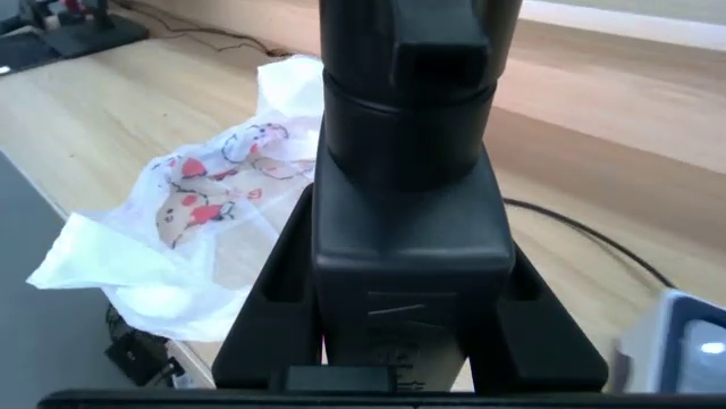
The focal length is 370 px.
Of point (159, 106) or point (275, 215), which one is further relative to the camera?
point (159, 106)

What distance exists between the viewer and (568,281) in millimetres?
338

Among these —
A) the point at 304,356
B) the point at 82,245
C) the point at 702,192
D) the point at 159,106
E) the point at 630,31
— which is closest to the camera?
the point at 304,356

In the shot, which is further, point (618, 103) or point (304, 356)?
point (618, 103)

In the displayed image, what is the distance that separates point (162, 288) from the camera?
10.24 inches

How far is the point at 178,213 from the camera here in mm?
408

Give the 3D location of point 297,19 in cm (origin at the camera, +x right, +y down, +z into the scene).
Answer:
(-12.6, -36.9, 73.4)

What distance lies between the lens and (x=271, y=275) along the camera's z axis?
3.34 inches

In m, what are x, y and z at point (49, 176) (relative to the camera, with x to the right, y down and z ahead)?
(-0.405, -0.038, 0.478)

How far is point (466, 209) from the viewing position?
0.072m

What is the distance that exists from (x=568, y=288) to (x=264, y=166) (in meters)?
0.356

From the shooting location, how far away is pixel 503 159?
48.4 centimetres

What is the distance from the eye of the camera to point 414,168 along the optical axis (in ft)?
0.229

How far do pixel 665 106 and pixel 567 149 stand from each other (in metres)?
0.110

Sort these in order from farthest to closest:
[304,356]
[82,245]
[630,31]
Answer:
1. [630,31]
2. [82,245]
3. [304,356]

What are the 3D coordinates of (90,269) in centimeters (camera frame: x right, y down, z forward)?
(-18.7, 4.4, 25.5)

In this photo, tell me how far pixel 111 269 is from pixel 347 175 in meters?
0.254

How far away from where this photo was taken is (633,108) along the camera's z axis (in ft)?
1.470

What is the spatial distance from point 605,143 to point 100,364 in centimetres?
147.7

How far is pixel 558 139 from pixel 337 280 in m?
0.538

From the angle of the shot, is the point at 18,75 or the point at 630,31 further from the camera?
the point at 18,75

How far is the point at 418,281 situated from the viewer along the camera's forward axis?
6.8 centimetres
